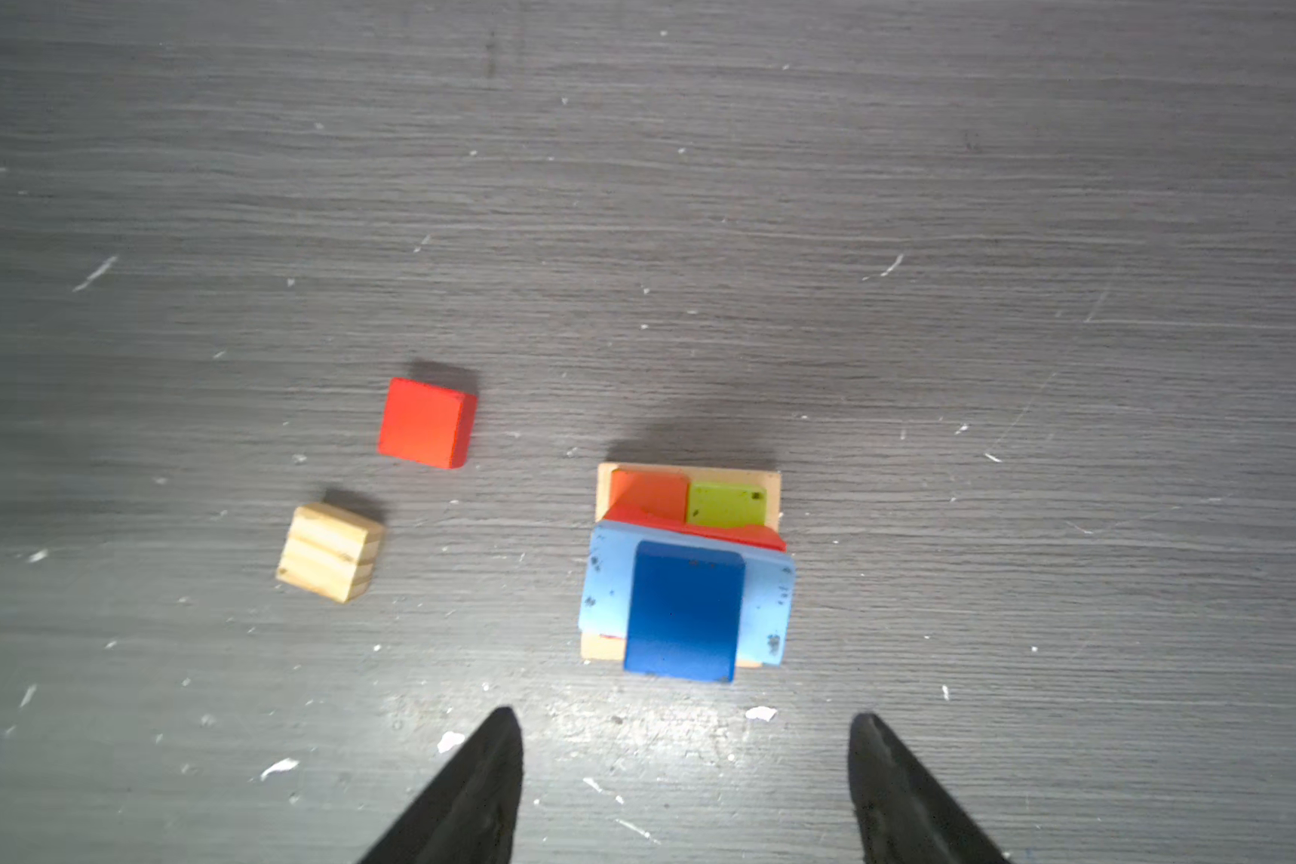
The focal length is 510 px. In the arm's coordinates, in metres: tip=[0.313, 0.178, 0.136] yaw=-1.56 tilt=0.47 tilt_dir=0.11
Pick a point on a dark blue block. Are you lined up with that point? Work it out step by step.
Dark blue block: pixel (684, 615)
Spot straight below the gripper: (695, 654)
Error right in the image ~ -0.003 m
Error up in the image ~ 0.010 m
Image right, in the arm's axes = (cos(yaw), sin(yaw)) = (cos(-1.56), sin(-1.56)) = (0.011, -1.000)
Image up, in the arm's axes = (-sin(yaw), cos(yaw)) = (1.000, 0.011)
Move = error right * image right + error up * image up = -0.003 * (0.011, -1.000) + 0.010 * (1.000, 0.011) = (0.010, 0.003) m
New position = tip + move = (0.313, 0.178) + (0.010, 0.003) = (0.323, 0.181) m
Length of the move = sqrt(0.010**2 + 0.003**2) = 0.010 m
Lined up (within 0.02 m)? 0.010 < 0.02, so yes
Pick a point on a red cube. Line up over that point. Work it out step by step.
Red cube: pixel (428, 413)
Spot straight below the gripper: (695, 654)
Error right in the image ~ -0.109 m
Error up in the image ~ 0.063 m
Image right, in the arm's axes = (cos(yaw), sin(yaw)) = (cos(-1.56), sin(-1.56)) = (0.011, -1.000)
Image up, in the arm's axes = (-sin(yaw), cos(yaw)) = (1.000, 0.011)
Move = error right * image right + error up * image up = -0.109 * (0.011, -1.000) + 0.063 * (1.000, 0.011) = (0.062, 0.110) m
New position = tip + move = (0.313, 0.178) + (0.062, 0.110) = (0.375, 0.288) m
Length of the move = sqrt(0.062**2 + 0.110**2) = 0.126 m
Lined up before moving (within 0.02 m)? 0.126 >= 0.02, so no
